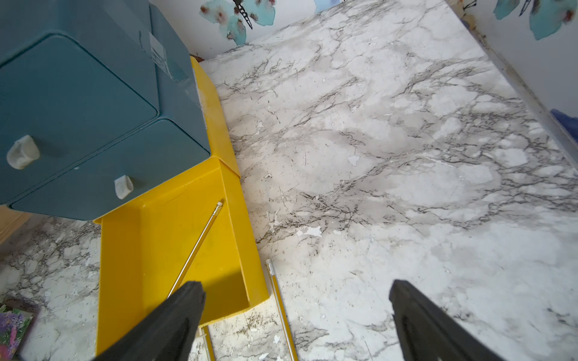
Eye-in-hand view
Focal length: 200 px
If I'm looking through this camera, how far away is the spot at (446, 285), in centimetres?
Approximately 21.0 centimetres.
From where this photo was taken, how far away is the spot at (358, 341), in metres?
About 0.212 metres from the camera.
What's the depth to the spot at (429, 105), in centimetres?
Around 28.0 centimetres.
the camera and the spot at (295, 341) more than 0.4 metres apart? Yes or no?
no
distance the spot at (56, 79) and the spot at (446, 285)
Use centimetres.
They're about 36.3 centimetres apart.
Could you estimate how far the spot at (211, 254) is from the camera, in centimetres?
It's roughly 28.3 centimetres from the lens.
